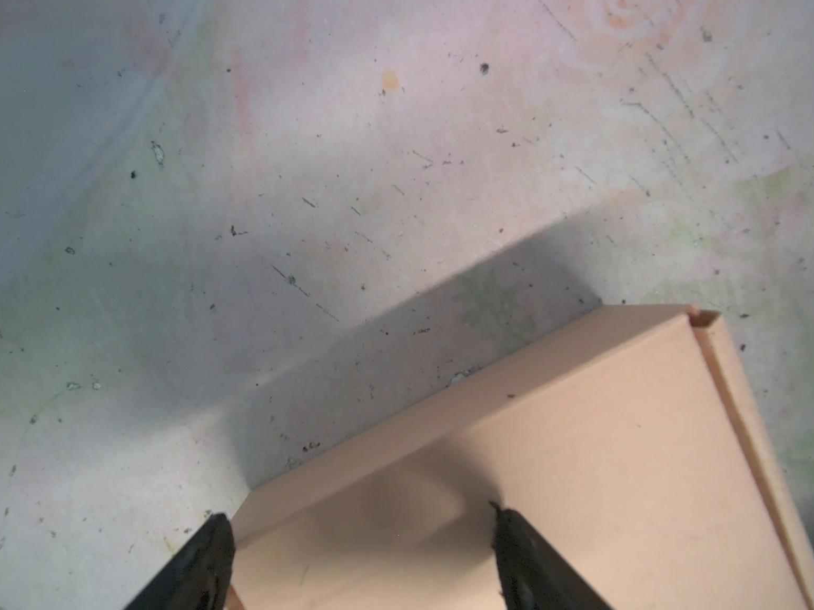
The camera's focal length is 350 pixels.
Q1. My fingers vs the box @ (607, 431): how far apart, left to right in inches?
A1. In the left-right direction, the box is displaced from the claw by 2.6 inches to the right.

Q2. Estimate the vertical offset, in the gripper frame, from the end-effector axis to the box. (Unit: inches)
A2. In the tool frame, the up-or-down offset from the tool line to the box is 0.7 inches up.

Q3. how far is the box in front of gripper along the direction its pointing
(Unit: inches)
A3. Depth-wise, along the approach, the box lies in front of the fingers by 0.4 inches.

